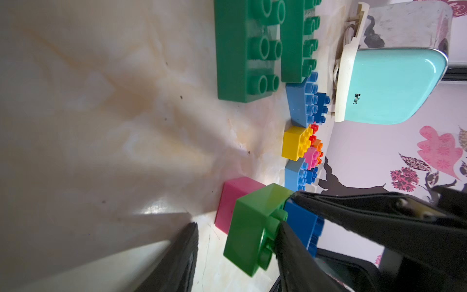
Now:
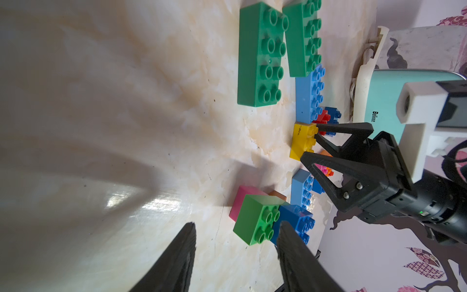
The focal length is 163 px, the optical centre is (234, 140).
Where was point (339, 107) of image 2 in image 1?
[325, 92]
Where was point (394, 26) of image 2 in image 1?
[371, 3]
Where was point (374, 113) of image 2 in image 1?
[356, 95]
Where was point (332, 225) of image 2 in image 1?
hidden
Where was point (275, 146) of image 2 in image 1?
[268, 145]
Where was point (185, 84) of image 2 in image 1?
[118, 71]
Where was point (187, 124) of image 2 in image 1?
[134, 144]
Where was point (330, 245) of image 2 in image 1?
hidden
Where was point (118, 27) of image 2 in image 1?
out of view
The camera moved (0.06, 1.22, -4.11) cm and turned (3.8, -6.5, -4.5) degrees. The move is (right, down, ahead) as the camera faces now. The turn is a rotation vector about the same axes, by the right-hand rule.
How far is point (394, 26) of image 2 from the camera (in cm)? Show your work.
Same point in image 1: (371, 3)
Lens distortion: small, but non-square pixels can throw off triangulation
Depth ≈ 49.3 cm
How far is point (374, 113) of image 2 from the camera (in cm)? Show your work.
Same point in image 1: (356, 95)
Lens distortion: small
With the camera's turn undone = (356, 95) rotated by (-3.8, 6.5, 4.5) degrees = (389, 114)
Shift in x = 389 − 374 = 15 px
Pixels from centre = 389 − 234 = 155 px
Depth = (focal length × move right − pixels from centre × move ahead) / shift = (163 × 0.06 − 155 × (-4.11)) / 15 = (9.78 − (-637.05)) / 15 = 646.83 / 15 = 43.1 cm
